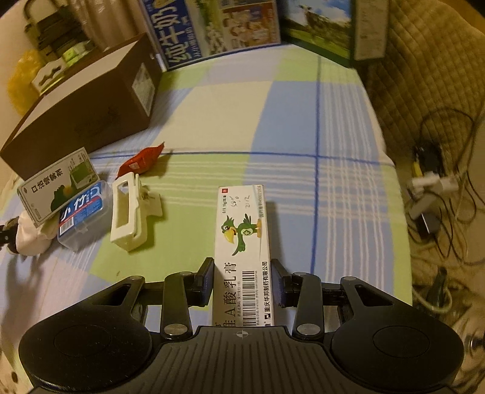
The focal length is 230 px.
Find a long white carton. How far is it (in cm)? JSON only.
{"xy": [243, 298], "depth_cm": 12.0}
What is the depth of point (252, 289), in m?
0.122
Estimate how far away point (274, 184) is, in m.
0.225
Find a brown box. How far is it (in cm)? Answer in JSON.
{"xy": [102, 103], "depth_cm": 26.0}
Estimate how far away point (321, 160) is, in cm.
23.0
